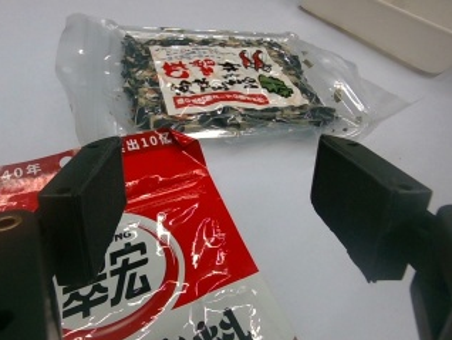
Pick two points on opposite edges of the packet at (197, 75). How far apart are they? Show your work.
True span ≈ 26.9 cm
Edge pixels: (60, 78), (356, 72)
Apparent span = √((356 - 60)² + (78 - 72)²) = 296 px
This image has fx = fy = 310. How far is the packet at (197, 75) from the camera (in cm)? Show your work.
Depth = focal length · true span / apparent span = 310 · 26.9 / 296 = 28.2 cm
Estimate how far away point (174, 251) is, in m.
0.17
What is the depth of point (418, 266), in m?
0.07
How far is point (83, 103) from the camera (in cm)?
21.6
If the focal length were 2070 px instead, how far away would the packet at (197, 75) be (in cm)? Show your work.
Depth = focal length · true span / apparent span = 2070 · 26.9 / 296 = 188.1 cm
